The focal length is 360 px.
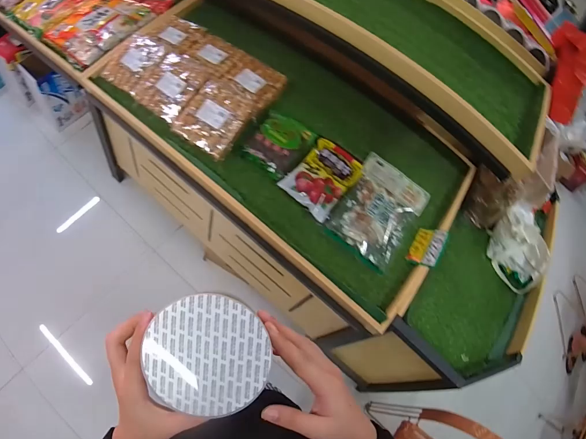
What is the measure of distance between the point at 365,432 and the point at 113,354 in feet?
0.815

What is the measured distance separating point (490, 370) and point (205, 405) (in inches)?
41.60

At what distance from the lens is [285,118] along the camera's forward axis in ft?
3.370

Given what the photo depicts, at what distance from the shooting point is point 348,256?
37.25 inches

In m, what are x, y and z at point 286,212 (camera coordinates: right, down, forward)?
(-0.019, -0.019, 0.963)

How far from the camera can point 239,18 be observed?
112.7cm

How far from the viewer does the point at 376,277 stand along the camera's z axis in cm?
94.7

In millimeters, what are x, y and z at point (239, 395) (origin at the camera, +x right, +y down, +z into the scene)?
(-33, 131, 238)

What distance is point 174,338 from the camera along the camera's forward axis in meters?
0.237

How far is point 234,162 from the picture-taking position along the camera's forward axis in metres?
0.972

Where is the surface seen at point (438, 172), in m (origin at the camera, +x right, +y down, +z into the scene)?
(0.476, -0.143, 1.070)

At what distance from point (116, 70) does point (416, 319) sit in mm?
1193

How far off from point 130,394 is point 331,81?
105.1 cm

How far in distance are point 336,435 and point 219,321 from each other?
0.515 ft

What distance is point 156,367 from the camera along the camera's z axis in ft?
0.760

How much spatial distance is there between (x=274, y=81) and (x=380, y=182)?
1.438ft

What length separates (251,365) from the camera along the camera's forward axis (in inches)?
9.64

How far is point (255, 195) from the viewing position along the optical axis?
3.150ft
